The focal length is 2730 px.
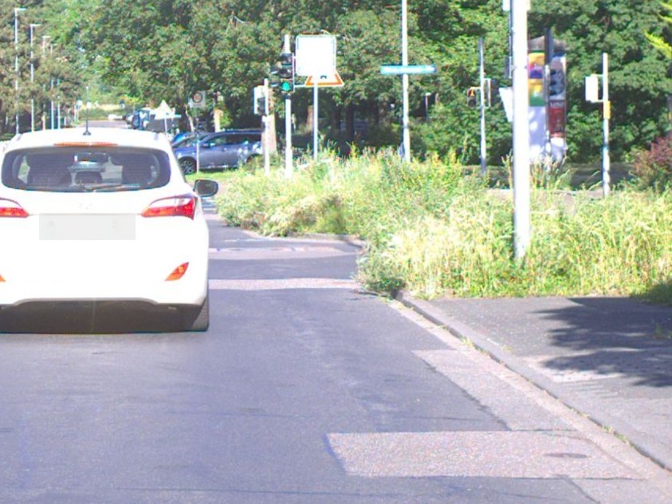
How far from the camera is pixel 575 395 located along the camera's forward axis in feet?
51.5

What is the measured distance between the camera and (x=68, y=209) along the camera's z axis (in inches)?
744

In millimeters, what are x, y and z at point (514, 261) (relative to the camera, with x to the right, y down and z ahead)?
(1532, 85, 23621)

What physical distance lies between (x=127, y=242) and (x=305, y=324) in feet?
7.82

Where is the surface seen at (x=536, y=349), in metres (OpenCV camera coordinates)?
(1.34, 0.65, 18.43)

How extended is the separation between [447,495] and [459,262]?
12.6 m

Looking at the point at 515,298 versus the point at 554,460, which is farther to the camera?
the point at 515,298

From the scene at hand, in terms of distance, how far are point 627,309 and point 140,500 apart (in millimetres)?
10791

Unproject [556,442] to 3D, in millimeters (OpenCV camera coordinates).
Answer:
(1080, 923, 13492)

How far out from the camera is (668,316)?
2050 centimetres

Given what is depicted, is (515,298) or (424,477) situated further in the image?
(515,298)

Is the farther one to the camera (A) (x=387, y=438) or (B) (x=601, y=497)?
(A) (x=387, y=438)

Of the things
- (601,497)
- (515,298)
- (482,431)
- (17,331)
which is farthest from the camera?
(515,298)

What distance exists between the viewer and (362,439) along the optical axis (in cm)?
1332

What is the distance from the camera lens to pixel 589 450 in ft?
43.0

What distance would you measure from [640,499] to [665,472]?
86cm

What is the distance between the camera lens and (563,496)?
38.0ft

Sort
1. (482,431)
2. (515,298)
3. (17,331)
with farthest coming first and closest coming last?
1. (515,298)
2. (17,331)
3. (482,431)

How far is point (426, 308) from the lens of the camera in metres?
22.9

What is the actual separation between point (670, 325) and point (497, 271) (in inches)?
165

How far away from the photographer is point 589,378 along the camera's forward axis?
54.6 ft

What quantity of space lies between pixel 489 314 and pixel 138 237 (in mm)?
3706

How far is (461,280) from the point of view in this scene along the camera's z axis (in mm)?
23947
